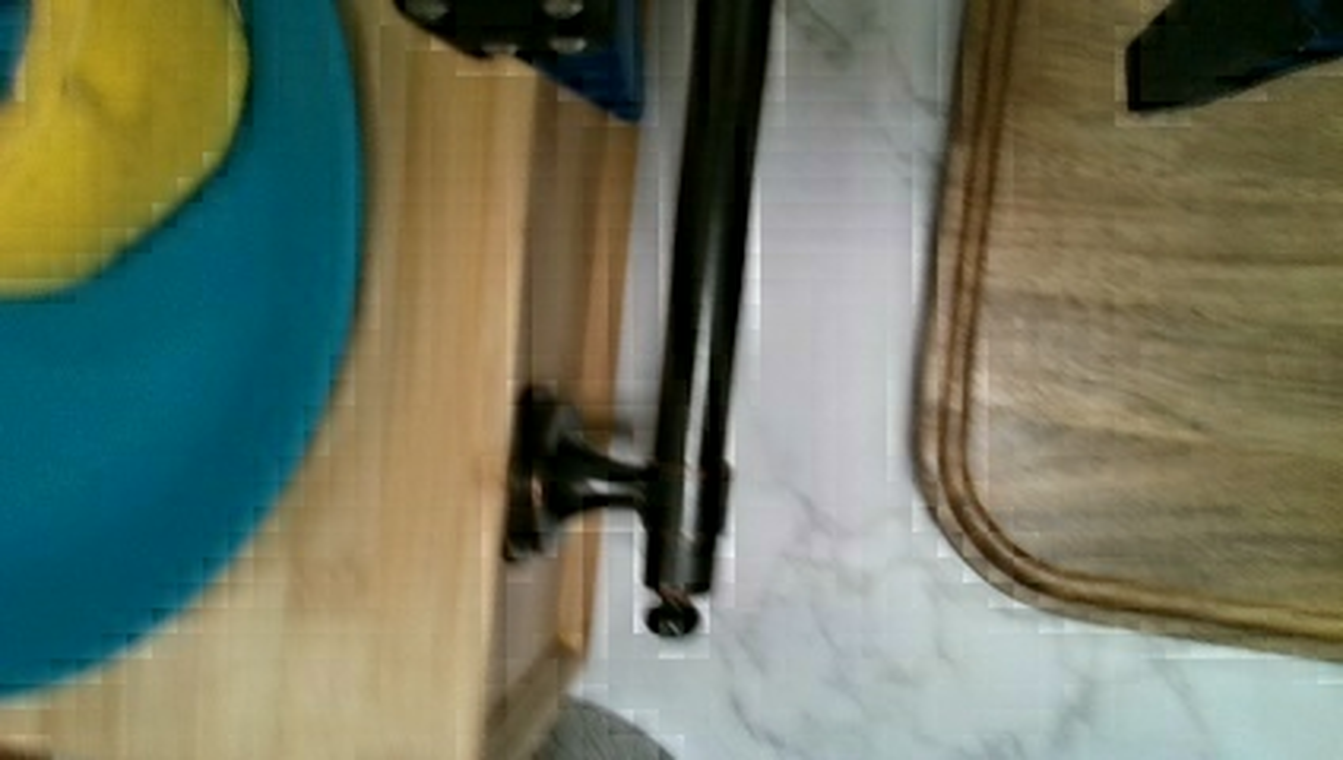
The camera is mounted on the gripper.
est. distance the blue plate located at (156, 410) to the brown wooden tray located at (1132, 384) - 28.8cm
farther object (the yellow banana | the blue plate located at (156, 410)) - the blue plate
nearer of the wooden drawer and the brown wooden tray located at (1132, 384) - the wooden drawer
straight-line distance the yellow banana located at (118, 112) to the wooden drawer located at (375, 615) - 12.4cm
